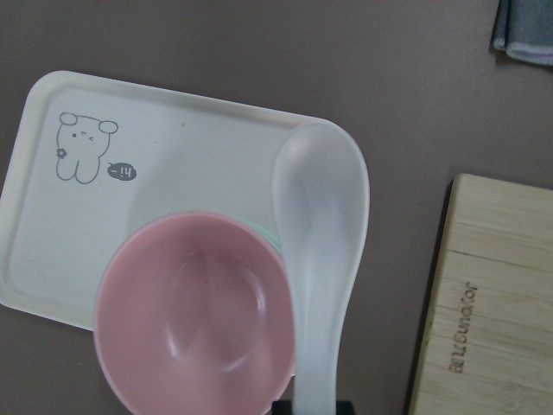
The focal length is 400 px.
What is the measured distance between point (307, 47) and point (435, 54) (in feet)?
0.363

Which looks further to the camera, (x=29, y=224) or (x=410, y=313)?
(x=29, y=224)

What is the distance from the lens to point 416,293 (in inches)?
12.89

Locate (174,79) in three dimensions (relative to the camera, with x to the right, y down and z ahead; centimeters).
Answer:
(-9.5, -11.7, 36.9)

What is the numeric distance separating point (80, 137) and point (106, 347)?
208 mm

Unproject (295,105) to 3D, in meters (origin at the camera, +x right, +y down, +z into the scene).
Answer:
(0.016, -0.090, 0.354)

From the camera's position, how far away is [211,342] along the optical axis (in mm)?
308

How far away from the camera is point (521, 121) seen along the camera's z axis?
33.1 cm

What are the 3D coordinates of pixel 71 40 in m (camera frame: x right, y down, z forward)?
(-0.199, -0.160, 0.385)

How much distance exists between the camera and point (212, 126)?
35.9cm

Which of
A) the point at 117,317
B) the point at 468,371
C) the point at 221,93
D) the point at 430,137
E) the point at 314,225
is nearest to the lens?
the point at 314,225

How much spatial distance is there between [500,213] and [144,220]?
29.7 centimetres

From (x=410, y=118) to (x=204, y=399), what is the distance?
27.4 cm

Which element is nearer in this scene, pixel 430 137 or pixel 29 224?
pixel 430 137

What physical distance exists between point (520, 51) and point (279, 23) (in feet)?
0.672

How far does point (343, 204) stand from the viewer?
16.4 cm

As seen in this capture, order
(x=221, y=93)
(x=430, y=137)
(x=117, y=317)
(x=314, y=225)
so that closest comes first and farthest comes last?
1. (x=314, y=225)
2. (x=117, y=317)
3. (x=430, y=137)
4. (x=221, y=93)

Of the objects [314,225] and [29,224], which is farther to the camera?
[29,224]

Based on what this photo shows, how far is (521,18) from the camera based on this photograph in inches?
12.75

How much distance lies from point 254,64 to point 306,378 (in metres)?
0.289

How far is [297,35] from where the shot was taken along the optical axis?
1.179ft

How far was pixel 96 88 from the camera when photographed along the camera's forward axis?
373 mm

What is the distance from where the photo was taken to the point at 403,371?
1.060ft
